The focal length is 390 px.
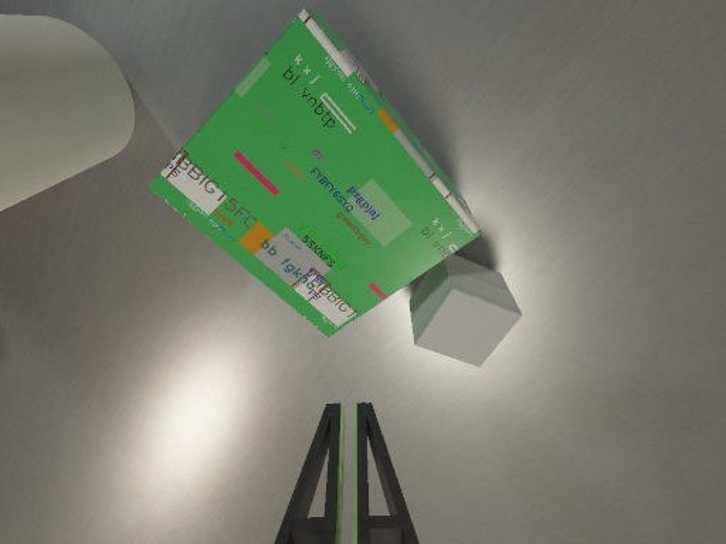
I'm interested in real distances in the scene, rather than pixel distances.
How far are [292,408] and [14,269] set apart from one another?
20.9cm

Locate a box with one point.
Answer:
(316, 182)

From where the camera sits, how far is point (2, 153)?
12.6 centimetres

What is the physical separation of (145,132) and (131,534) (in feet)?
1.486

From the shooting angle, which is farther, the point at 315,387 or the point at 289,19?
the point at 315,387

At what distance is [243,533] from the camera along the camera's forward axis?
0.423 meters

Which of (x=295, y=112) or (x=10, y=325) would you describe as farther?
(x=10, y=325)

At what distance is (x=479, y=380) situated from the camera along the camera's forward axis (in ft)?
0.953

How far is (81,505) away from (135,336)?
0.263 meters

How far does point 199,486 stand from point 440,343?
0.306 metres

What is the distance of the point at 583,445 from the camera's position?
0.329m

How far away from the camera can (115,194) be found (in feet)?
0.720

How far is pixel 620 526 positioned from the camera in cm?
39.7

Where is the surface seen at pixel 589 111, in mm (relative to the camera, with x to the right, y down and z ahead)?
(111, -79, 191)

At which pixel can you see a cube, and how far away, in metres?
(462,310), 0.204 metres

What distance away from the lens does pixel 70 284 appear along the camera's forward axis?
0.829 feet

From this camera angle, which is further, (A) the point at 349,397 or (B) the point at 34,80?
(A) the point at 349,397

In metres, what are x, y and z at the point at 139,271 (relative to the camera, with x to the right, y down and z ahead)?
(-0.141, 0.000, 0.246)

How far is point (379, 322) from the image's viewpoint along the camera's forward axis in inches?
10.38
